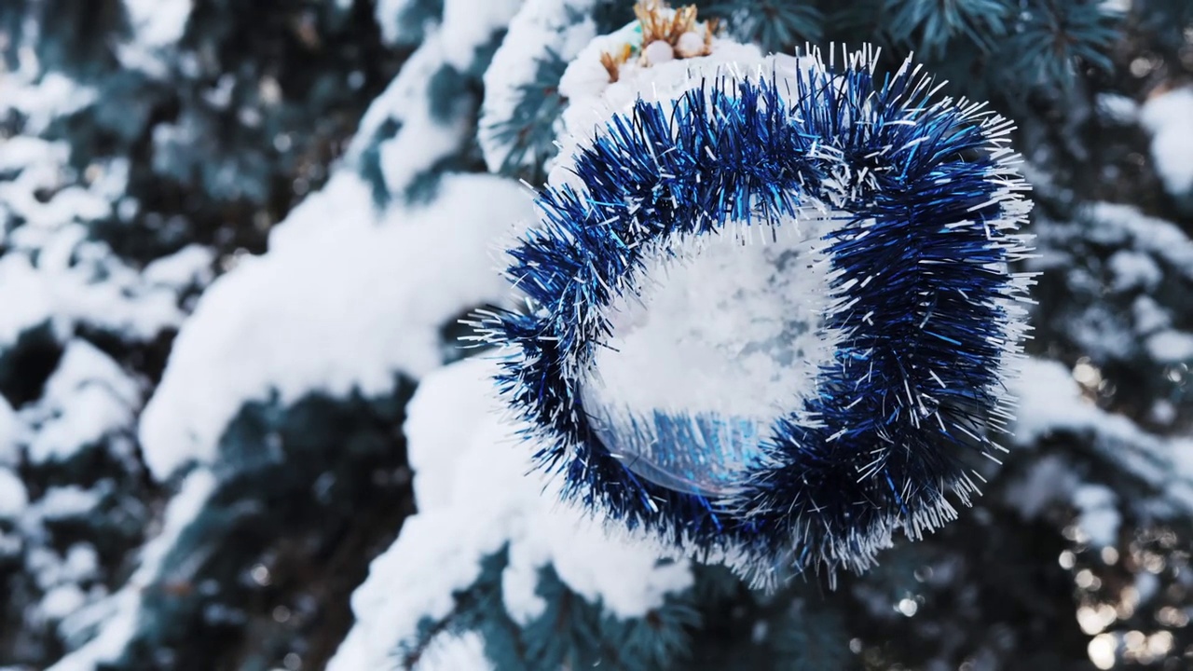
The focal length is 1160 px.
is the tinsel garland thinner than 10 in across yes
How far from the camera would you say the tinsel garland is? Looking through the camera, the tinsel garland is about 13.1 in away.
